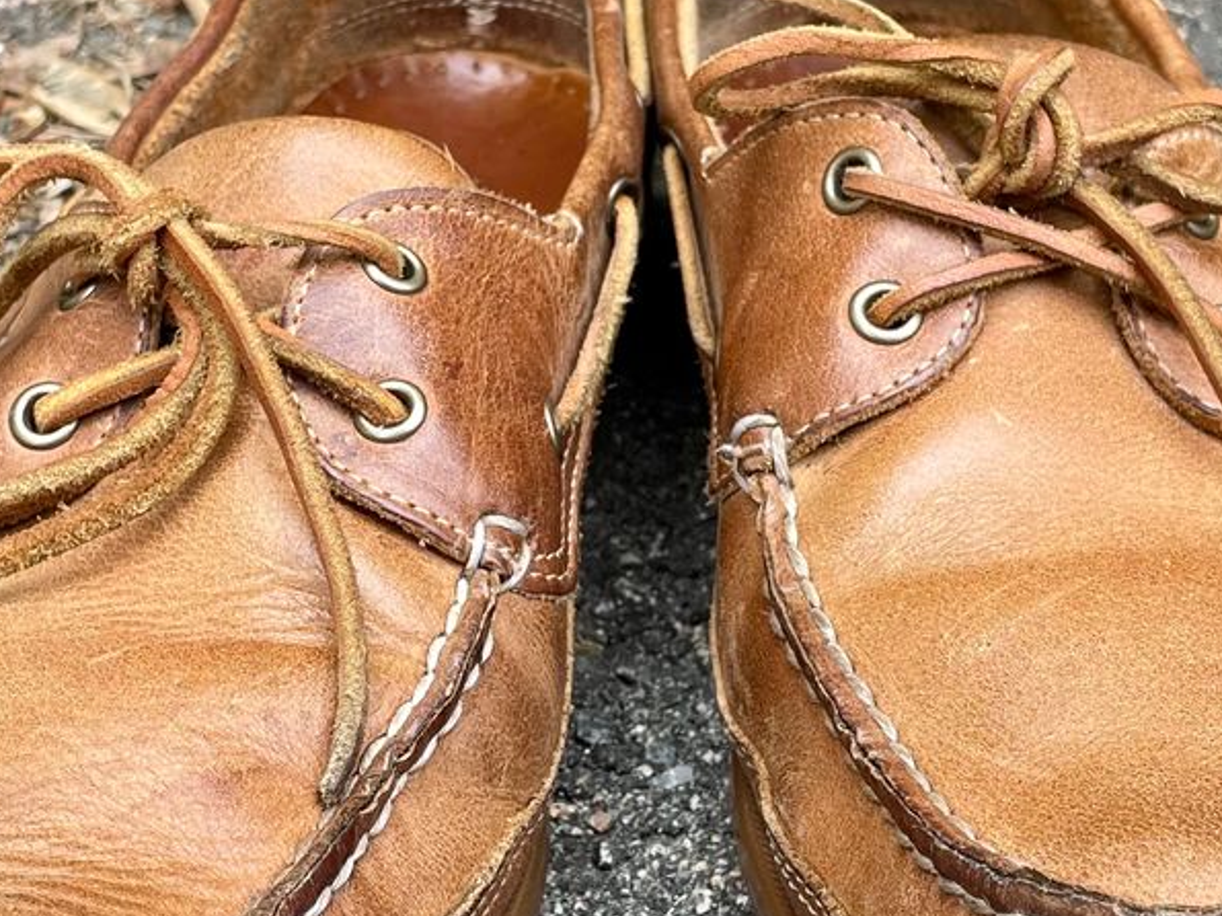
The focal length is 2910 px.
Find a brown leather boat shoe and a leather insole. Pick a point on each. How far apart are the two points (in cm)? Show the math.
Brown leather boat shoe: at (187, 637), depth ≈ 39.6 cm
Leather insole: at (475, 116), depth ≈ 54.1 cm
Gap across the image ≈ 8.1 cm
Depth gap = 54.1 - 39.6 = 14.5 cm
Straight-line distance = √(gap across the image² + depth gap²) = √(8.1² + 14.5²) = 16.6 cm
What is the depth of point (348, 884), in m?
0.387
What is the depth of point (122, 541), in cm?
40.6
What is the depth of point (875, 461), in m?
0.423
